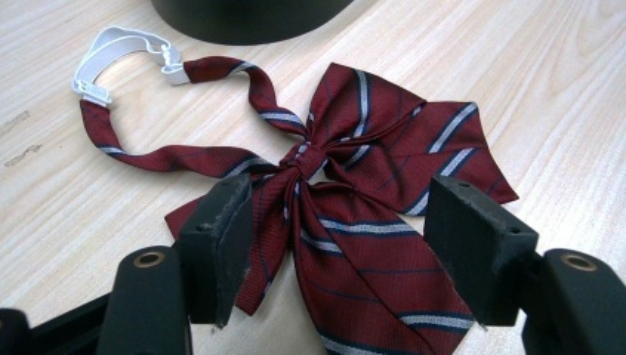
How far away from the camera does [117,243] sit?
144 mm

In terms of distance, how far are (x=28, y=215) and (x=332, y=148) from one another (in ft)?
0.484

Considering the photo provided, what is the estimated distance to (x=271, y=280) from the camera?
0.131m

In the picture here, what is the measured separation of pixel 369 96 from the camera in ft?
0.535

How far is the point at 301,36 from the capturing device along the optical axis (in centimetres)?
20.4

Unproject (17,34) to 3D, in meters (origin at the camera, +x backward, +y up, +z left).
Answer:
(-0.210, 0.094, 0.194)

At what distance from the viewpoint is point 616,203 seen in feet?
0.490

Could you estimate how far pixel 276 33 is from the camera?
0.196 meters

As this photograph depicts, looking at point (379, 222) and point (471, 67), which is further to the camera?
point (471, 67)

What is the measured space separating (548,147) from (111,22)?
0.275 m

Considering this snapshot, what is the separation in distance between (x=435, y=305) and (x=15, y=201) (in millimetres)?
198

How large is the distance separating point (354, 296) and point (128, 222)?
10.8 centimetres

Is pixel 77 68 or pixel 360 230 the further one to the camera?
pixel 77 68

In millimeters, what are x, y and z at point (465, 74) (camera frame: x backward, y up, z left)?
(-187, 60, -89)

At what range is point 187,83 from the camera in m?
0.187

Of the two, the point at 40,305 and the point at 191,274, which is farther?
the point at 40,305

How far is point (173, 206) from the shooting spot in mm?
151

